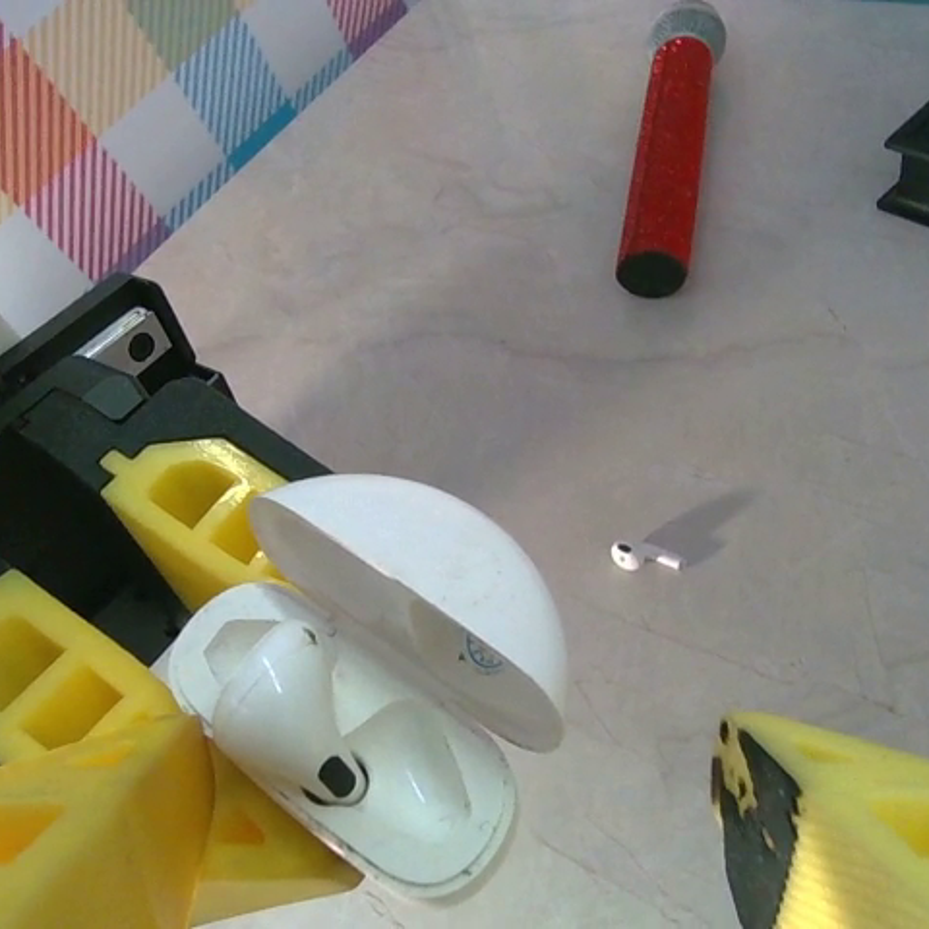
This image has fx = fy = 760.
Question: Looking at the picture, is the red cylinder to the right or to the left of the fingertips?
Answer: Right.

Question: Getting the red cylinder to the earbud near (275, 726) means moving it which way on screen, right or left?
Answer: Left.

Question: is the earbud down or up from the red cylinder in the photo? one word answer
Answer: Down.

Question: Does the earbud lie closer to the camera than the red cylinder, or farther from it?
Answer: Closer.

